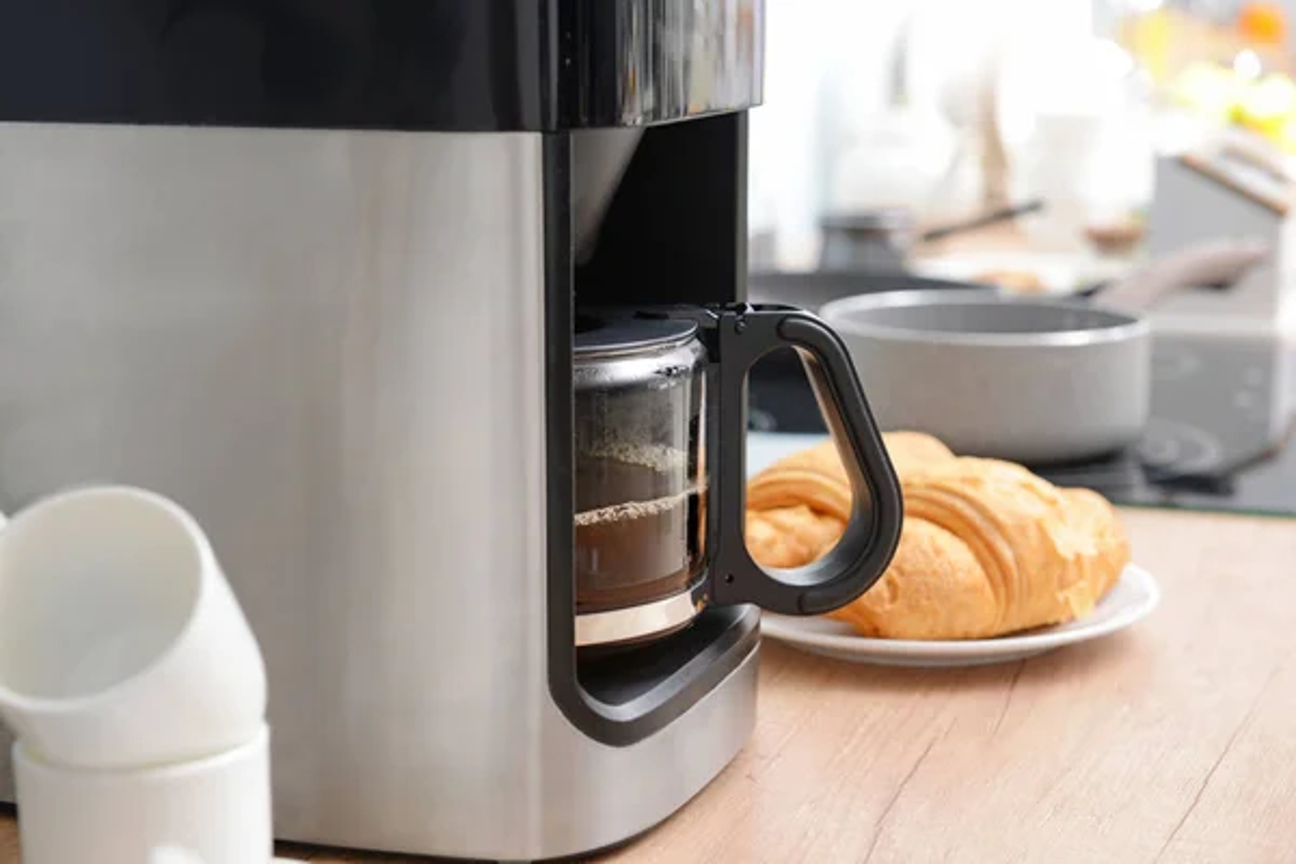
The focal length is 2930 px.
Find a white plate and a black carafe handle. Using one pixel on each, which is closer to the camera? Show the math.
White plate: pixel (973, 651), depth ≈ 132.5 cm
Black carafe handle: pixel (731, 465), depth ≈ 119.4 cm
Comparison: 119.4 < 132.5
Closer to the camera: black carafe handle
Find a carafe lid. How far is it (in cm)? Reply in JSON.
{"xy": [627, 335], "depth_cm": 115.8}
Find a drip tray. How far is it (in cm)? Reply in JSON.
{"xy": [666, 657], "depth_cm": 119.9}
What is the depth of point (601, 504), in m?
1.155
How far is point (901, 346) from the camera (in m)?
1.643
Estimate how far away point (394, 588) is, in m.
1.087
